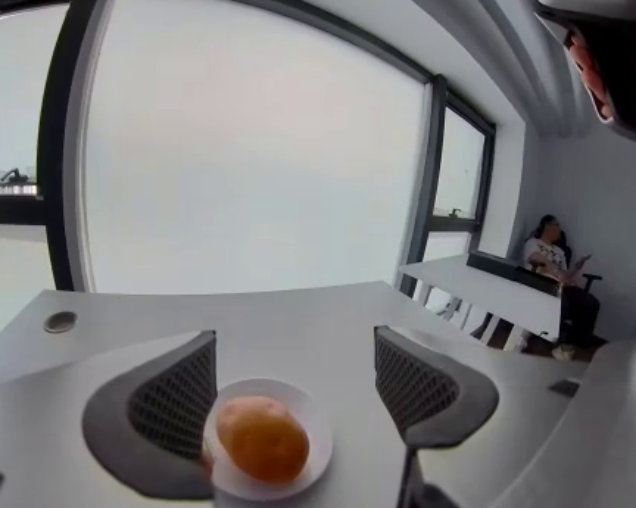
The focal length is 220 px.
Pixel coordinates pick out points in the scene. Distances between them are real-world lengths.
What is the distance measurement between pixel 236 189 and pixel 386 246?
0.888 m

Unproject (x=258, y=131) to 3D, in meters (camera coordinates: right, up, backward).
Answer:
(-0.216, 0.446, -0.716)

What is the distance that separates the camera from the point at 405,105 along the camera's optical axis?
100.6 centimetres

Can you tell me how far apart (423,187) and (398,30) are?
82.4cm

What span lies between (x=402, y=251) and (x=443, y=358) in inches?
54.76

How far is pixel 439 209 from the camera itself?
1.374 meters

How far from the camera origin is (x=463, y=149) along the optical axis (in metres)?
1.325

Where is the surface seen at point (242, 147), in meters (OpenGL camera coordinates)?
(-0.272, 0.380, -0.711)

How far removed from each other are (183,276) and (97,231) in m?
0.353

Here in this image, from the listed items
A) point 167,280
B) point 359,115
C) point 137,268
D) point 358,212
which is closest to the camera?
point 137,268

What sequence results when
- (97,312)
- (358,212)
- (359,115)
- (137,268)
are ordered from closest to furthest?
1. (97,312)
2. (137,268)
3. (359,115)
4. (358,212)

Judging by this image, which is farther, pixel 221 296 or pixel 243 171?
pixel 243 171

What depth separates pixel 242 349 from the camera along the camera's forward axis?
14.37 inches

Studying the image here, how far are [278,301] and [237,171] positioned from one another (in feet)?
1.651

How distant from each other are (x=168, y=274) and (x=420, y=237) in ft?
4.243

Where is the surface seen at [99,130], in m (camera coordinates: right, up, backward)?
(-0.699, 0.375, -0.447)

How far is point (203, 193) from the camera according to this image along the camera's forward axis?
70.5 centimetres

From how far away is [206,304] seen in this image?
0.451 metres

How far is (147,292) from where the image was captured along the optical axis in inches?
28.53

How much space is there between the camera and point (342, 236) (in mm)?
1081

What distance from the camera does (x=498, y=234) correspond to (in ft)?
5.076

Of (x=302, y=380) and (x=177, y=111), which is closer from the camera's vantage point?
(x=302, y=380)

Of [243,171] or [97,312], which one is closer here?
[97,312]
